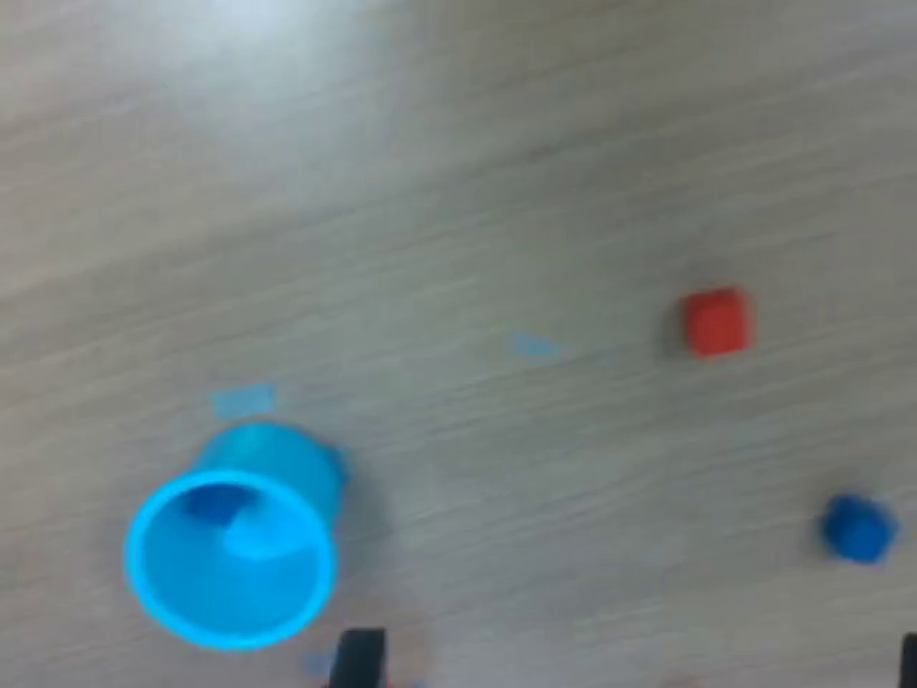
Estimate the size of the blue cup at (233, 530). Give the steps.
Real size ~ 11.3 cm
Edge pixels: (221, 648), (245, 424)
Size in pixels = sqrt((245 - 221)**2 + (648 - 424)**2) = 225 px
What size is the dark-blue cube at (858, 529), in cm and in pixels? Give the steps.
Real size ~ 3.5 cm
Edge pixels: (848, 560), (868, 500)
Size in pixels = sqrt((868 - 848)**2 + (560 - 500)**2) = 63 px
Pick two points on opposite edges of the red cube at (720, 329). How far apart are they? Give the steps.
Real size ~ 3.2 cm
Edge pixels: (713, 291), (725, 353)
Size in pixels = sqrt((725 - 713)**2 + (353 - 291)**2) = 63 px
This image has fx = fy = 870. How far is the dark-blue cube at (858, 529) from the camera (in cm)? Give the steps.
Depth = focal length * real size / size in pixels = 870 * 3.5 / 63 = 48.3 cm
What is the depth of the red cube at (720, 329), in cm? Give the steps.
Depth = focal length * real size / size in pixels = 870 * 3.2 / 63 = 44.2 cm
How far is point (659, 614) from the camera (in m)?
0.522
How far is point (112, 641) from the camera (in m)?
0.533
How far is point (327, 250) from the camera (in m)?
0.445
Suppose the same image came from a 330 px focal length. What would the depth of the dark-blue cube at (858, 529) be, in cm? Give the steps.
Depth = focal length * real size / size in pixels = 330 * 3.5 / 63 = 18.3 cm
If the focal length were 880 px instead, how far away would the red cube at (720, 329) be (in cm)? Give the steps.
Depth = focal length * real size / size in pixels = 880 * 3.2 / 63 = 44.7 cm
